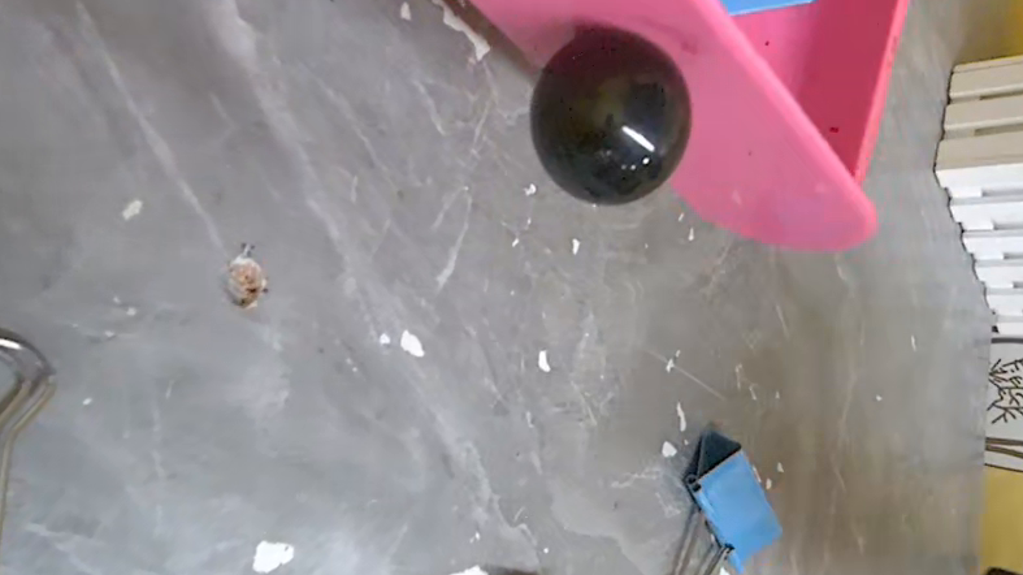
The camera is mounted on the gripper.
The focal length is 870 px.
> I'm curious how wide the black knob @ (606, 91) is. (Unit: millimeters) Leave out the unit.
29
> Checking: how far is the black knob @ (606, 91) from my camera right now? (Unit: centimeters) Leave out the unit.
15.2
